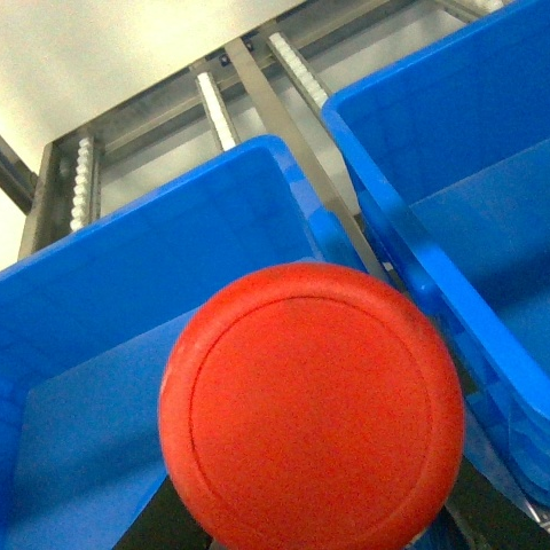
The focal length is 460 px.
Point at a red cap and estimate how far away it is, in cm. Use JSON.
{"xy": [312, 406], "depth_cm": 6.1}
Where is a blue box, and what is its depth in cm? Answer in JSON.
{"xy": [479, 143], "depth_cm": 46.3}
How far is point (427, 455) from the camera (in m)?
0.061
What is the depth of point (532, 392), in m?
0.201
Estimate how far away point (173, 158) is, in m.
1.057
